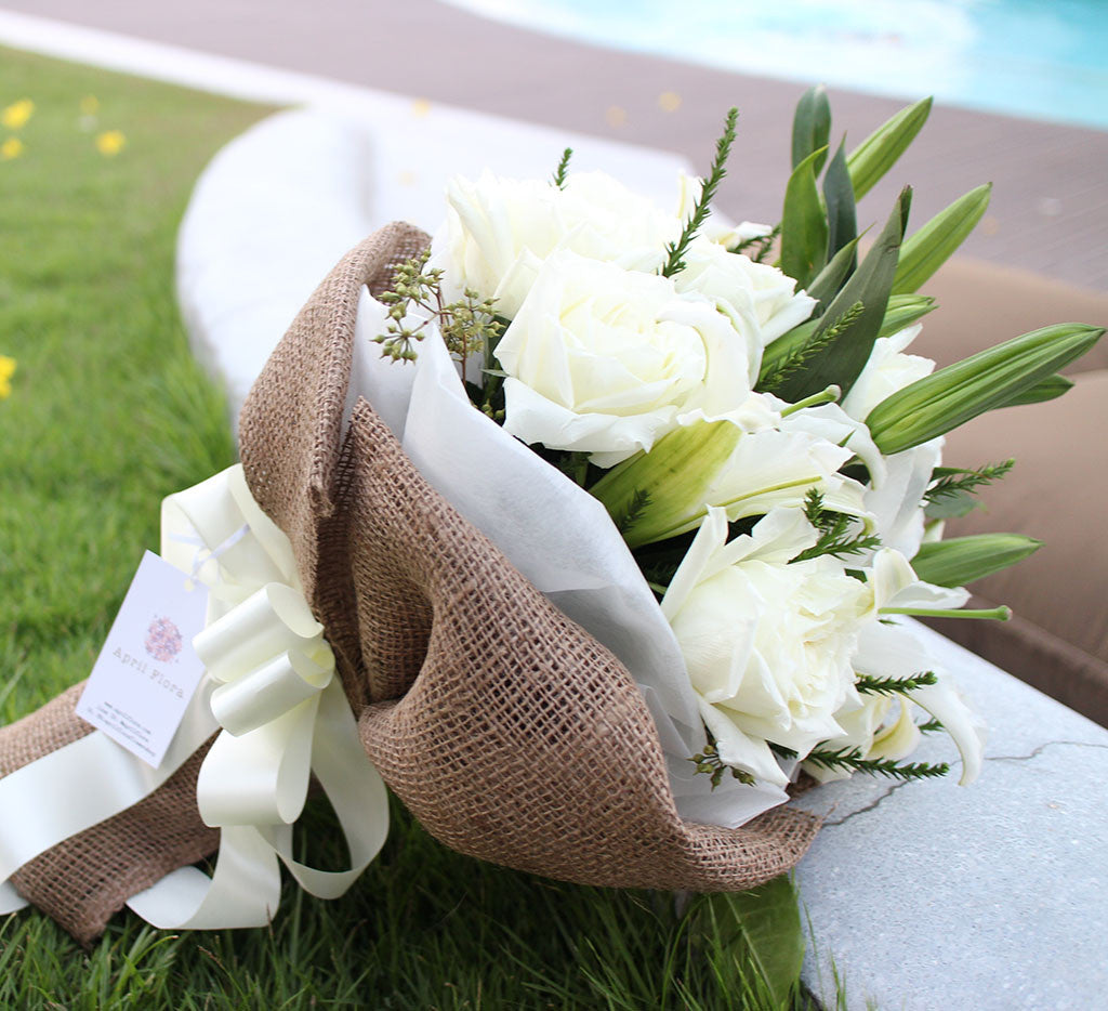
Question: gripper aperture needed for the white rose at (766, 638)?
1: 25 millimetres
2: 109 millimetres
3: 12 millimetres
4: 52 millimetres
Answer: 2: 109 millimetres

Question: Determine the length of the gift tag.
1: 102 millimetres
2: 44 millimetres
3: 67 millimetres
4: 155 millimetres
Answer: 1: 102 millimetres

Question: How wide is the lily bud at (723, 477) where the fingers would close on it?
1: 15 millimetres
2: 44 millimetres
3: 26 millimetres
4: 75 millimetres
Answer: 2: 44 millimetres

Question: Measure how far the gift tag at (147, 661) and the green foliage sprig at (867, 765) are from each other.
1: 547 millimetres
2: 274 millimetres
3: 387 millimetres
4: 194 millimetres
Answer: 3: 387 millimetres

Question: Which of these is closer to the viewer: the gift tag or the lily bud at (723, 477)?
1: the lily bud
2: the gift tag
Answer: 1: the lily bud

